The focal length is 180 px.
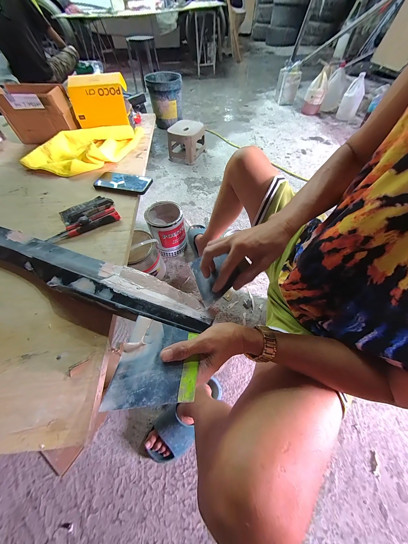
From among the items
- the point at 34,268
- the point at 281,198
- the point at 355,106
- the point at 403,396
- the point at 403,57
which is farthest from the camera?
the point at 355,106

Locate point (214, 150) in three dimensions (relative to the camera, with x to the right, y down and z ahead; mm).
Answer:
(88, -1001, 1464)

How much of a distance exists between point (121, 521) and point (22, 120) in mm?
1278

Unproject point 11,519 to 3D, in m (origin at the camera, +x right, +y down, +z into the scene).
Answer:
(-0.513, 0.659, 0.474)

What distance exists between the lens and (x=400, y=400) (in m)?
0.228

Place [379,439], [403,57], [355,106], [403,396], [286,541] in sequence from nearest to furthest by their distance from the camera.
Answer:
1. [286,541]
2. [403,396]
3. [379,439]
4. [403,57]
5. [355,106]

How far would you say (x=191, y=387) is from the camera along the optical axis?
209 mm

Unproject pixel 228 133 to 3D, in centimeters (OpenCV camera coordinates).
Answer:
(22.2, -123.5, 158.7)

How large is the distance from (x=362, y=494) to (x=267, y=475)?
2.066ft

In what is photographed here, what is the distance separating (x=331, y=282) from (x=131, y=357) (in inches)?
12.84

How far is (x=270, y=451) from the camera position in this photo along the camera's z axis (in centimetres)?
18.8

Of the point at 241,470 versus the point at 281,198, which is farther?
the point at 281,198

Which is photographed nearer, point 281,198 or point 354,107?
point 281,198

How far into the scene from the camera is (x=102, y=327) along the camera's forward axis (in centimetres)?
31.5

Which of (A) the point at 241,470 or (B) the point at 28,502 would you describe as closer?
(A) the point at 241,470

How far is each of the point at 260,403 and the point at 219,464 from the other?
0.082m

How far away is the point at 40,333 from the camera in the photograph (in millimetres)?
309

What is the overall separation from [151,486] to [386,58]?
7.659 feet

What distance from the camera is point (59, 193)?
52.7 centimetres

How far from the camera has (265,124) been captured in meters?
1.688

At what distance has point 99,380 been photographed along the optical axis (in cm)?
27.5

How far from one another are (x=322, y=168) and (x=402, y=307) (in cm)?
26.0

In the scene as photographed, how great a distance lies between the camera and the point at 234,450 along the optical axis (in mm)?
193
